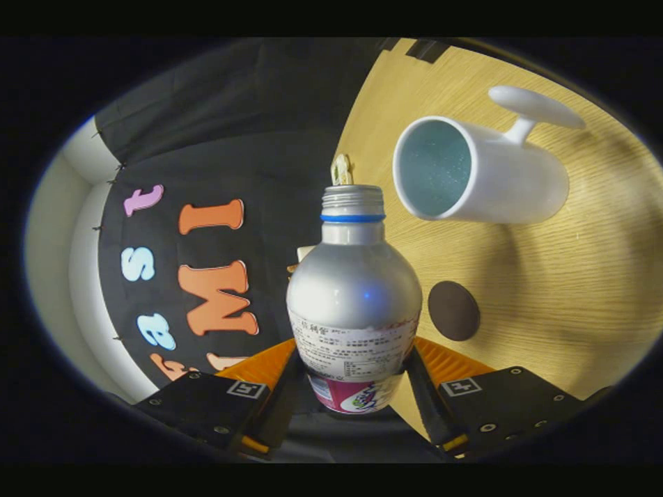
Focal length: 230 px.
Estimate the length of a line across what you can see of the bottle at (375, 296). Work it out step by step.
True size ≈ 5.8 cm
Edge pixels: (296, 267), (420, 313)
Size in pixels = √((420 − 296)² + (313 − 267)²) = 132 px
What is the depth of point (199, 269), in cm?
60.8
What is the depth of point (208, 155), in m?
0.580
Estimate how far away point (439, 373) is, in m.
0.086
